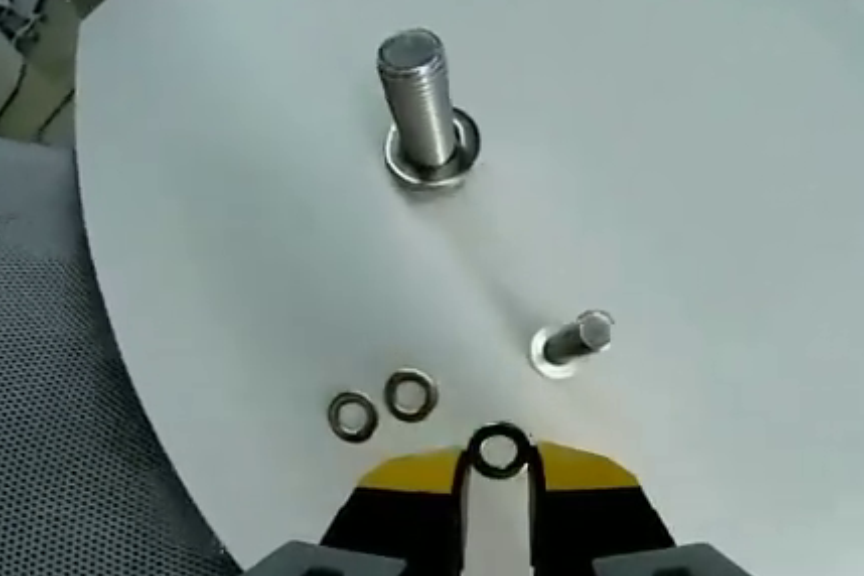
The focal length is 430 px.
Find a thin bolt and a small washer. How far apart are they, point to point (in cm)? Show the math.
Thin bolt: pixel (411, 57), depth: about 10.5 cm
Small washer: pixel (405, 375), depth: about 14.8 cm
Offset across the image: about 9.6 cm
Depth offset = 14.8 - 10.5 = 4.3 cm
Total distance = sqrt(offset across the image^2 + depth offset^2) = sqrt(9.6^2 + 4.3^2) = 10.5 cm
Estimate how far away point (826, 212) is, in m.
0.16
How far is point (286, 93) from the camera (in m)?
0.18
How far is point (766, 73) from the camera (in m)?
0.19
